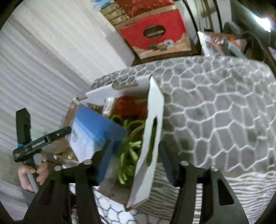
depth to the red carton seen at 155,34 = 42.3 centimeters
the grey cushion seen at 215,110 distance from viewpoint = 13.2 centimeters
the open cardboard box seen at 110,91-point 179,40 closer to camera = The open cardboard box seen at 110,91
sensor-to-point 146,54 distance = 56.7 centimeters
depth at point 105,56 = 45.3 centimeters
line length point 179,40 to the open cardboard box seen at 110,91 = 49.2 centimeters
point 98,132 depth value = 15.3 centimeters
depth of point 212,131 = 12.4 centimeters
